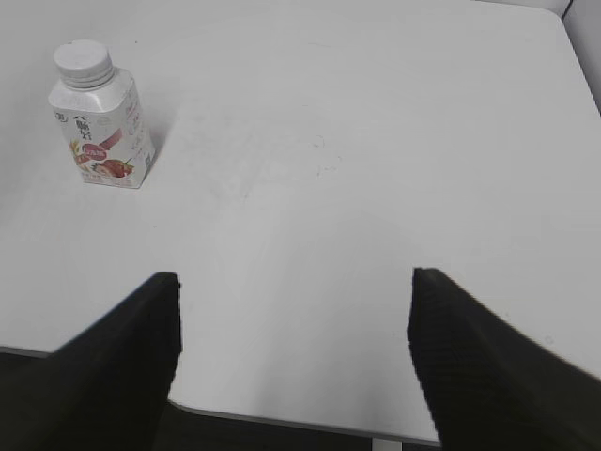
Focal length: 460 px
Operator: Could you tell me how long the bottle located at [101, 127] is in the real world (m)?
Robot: ~0.129 m
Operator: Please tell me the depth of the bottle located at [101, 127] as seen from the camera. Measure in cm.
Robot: ~37.4 cm
